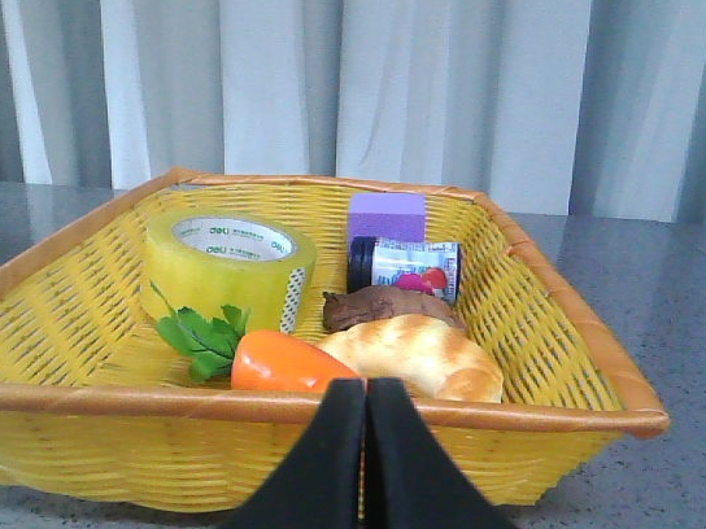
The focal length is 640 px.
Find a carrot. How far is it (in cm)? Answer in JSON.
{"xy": [291, 361], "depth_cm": 30.0}
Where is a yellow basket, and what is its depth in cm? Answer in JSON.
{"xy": [82, 398], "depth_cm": 19.5}
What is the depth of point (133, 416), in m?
0.201
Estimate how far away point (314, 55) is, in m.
0.660
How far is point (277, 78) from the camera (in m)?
0.655
